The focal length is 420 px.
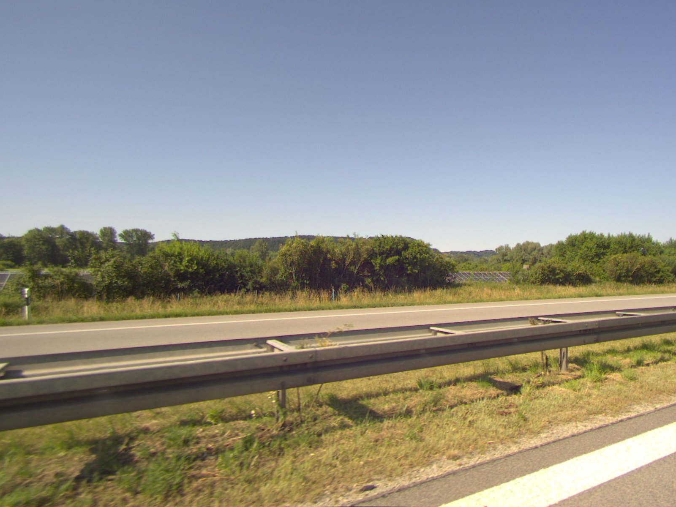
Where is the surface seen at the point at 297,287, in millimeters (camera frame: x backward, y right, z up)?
(-27612, -2603, -2161)

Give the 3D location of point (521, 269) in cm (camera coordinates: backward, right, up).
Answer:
(-3644, 1661, -140)

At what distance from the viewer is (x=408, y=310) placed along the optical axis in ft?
46.1

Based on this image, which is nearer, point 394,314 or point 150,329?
point 150,329

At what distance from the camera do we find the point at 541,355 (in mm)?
6100

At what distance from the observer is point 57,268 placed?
21.5 metres

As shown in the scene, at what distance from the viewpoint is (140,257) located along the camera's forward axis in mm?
23440

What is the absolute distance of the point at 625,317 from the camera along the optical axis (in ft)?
18.4

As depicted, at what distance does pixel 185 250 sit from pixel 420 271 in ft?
53.8

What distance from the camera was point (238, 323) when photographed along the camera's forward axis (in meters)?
11.0

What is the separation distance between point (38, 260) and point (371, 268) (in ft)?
62.9

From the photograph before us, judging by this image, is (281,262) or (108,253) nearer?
(108,253)

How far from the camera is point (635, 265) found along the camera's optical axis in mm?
44566

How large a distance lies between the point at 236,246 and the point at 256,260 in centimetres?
149

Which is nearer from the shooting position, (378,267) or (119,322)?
(119,322)

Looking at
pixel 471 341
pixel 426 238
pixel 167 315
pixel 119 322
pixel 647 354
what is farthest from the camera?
pixel 426 238

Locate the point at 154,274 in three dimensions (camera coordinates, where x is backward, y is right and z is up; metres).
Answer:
(-24.16, -10.25, -1.15)

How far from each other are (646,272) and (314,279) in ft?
130

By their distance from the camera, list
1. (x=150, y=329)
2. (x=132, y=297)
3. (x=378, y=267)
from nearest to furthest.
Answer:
(x=150, y=329) < (x=132, y=297) < (x=378, y=267)

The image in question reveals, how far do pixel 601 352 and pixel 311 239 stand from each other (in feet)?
70.9

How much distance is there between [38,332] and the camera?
9.91m

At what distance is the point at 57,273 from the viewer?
71.0 ft

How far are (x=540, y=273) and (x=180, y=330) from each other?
3605cm
